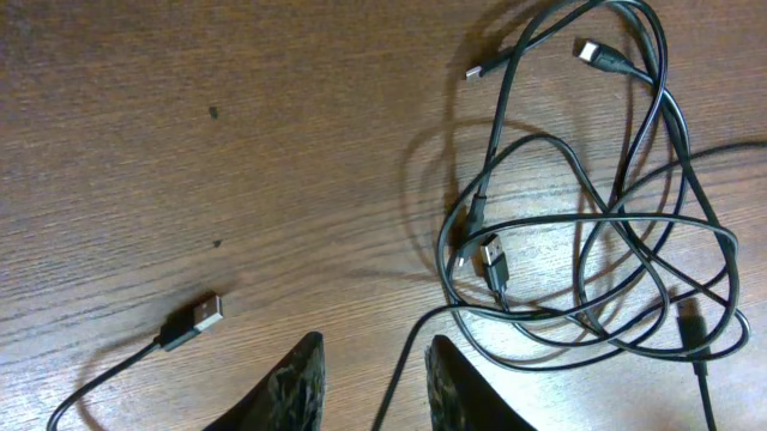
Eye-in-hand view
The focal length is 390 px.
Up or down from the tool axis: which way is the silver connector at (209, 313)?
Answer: down
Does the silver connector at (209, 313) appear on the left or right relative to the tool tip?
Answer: left
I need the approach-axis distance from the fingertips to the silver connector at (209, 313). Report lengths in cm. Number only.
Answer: 6.9
